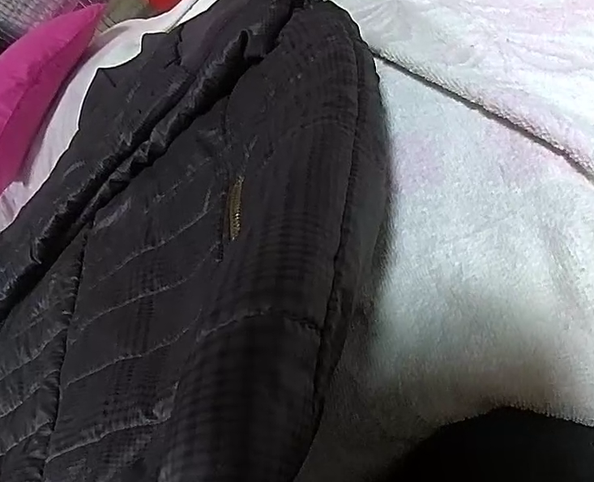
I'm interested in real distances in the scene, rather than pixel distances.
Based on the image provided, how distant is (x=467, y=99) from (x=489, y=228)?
0.208ft

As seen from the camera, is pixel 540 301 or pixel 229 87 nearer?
pixel 540 301

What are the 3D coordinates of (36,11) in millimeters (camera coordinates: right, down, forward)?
(-573, -595, 997)

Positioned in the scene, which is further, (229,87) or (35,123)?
(35,123)

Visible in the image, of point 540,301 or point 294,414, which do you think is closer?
point 294,414

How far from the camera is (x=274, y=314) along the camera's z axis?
11.9 centimetres

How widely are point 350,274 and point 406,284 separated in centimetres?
4.0

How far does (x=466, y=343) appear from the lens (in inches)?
5.77

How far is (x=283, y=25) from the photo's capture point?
0.310 meters

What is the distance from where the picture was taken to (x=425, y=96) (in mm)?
216

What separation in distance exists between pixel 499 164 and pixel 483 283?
0.155 ft

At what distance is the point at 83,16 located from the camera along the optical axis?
67.2 cm

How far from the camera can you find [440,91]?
0.209 meters

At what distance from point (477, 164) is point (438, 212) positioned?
25mm

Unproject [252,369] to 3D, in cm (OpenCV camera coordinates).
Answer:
(-1.0, 2.8, 10.7)

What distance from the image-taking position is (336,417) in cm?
16.0

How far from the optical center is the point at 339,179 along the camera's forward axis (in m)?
0.163

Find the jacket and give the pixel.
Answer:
(168, 304)
